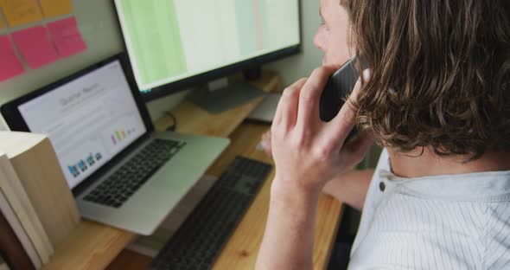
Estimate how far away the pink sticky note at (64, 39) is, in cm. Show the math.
Edges: (59, 19), (73, 55)
Physical size ≈ 8.9 cm
Apparent size = √((73 − 59)² + (55 − 19)²) = 39 px
Focal length ≈ 350 px
Depth = focal length × physical size / apparent size = 350 × 8.9 / 39 = 79.9 cm
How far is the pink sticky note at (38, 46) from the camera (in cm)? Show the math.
Edges: (26, 28), (43, 65)
Physical size ≈ 8.8 cm
Apparent size = √((43 − 26)² + (65 − 28)²) = 41 px
Depth = focal length × physical size / apparent size = 350 × 8.8 / 41 = 75.1 cm
